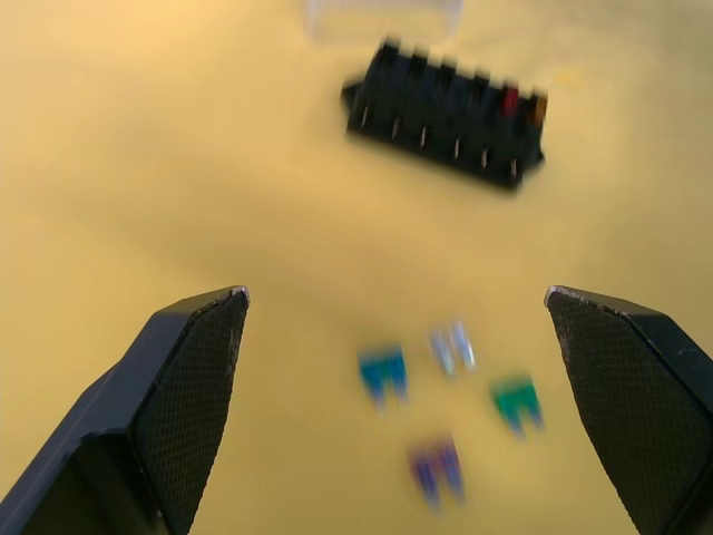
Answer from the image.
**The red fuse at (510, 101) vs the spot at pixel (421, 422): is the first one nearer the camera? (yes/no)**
No.

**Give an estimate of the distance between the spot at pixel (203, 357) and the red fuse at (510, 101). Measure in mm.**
It comes to 194 mm.

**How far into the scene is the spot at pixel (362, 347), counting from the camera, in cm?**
17.2 cm, roughly.

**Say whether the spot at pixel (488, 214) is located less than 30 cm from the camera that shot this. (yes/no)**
Yes.

